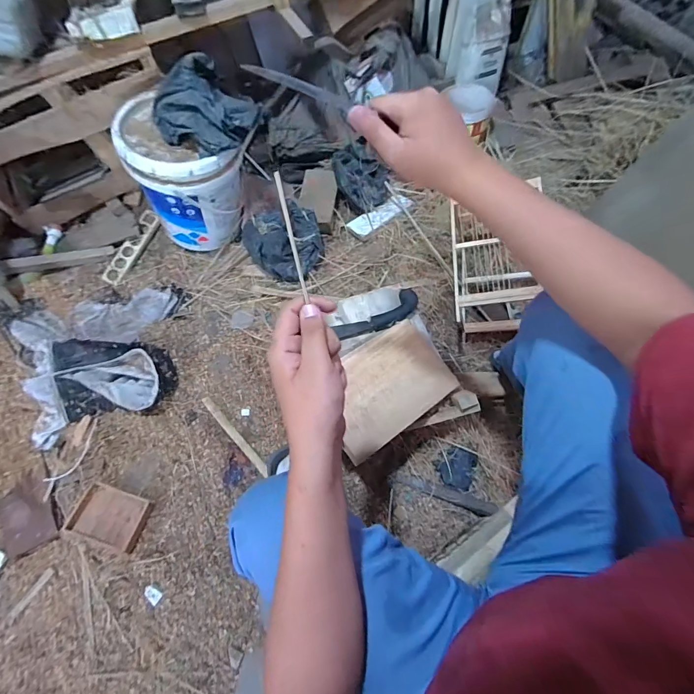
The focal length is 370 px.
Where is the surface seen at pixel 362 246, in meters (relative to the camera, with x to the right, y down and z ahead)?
(0.048, -0.323, 1.175)

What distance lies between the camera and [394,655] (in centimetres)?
37.6

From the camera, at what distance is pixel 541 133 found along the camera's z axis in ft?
4.270

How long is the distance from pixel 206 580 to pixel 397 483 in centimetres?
48.1

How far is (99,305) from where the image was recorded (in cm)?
107.6

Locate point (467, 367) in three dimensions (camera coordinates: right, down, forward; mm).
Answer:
(339, 58, 1033)

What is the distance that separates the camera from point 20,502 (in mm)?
844

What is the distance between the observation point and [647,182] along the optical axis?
93.7 cm

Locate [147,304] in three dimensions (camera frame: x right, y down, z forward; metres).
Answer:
(-0.582, -0.124, 1.069)

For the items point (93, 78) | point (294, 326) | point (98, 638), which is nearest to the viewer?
point (294, 326)

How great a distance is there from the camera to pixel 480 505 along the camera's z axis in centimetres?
84.3

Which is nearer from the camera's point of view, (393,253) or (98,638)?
(98,638)

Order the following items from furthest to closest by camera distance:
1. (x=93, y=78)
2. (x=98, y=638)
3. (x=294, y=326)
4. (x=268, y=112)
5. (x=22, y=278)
1. (x=268, y=112)
2. (x=22, y=278)
3. (x=93, y=78)
4. (x=98, y=638)
5. (x=294, y=326)

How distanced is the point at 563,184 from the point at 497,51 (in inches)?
21.69

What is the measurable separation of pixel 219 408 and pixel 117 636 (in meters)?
0.514

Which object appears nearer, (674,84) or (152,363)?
(152,363)

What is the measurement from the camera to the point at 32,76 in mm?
872

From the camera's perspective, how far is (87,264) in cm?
116.4

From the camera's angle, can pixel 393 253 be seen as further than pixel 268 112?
No

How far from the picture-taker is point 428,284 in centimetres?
111.9

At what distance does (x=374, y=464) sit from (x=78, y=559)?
0.702 m

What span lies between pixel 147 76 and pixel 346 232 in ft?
2.161

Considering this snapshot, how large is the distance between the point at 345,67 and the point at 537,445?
4.326 feet
